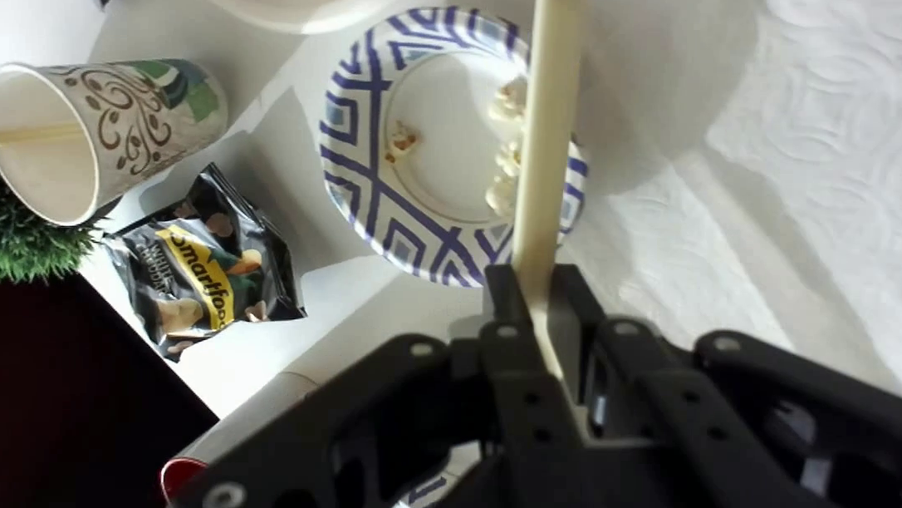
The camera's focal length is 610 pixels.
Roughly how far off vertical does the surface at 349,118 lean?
Approx. 29 degrees
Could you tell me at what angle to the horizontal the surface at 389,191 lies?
Approx. 57 degrees
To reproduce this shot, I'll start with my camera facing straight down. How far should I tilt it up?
Approx. 34 degrees
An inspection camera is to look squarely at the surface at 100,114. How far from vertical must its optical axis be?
Approx. 86 degrees
